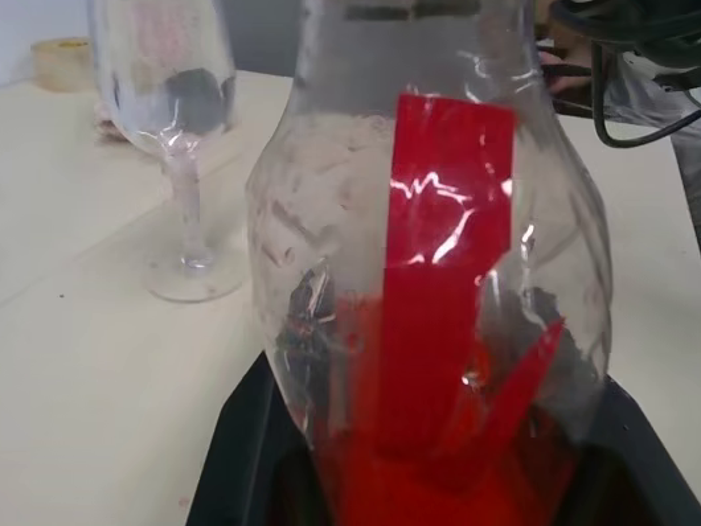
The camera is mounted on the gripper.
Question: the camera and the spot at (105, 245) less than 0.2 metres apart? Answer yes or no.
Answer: no

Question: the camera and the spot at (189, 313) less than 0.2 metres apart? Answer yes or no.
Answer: no

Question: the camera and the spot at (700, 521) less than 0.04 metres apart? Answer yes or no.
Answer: no

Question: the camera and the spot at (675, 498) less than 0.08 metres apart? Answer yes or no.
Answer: yes

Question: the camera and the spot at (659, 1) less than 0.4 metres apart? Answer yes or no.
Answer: yes

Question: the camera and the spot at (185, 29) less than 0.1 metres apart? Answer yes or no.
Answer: no

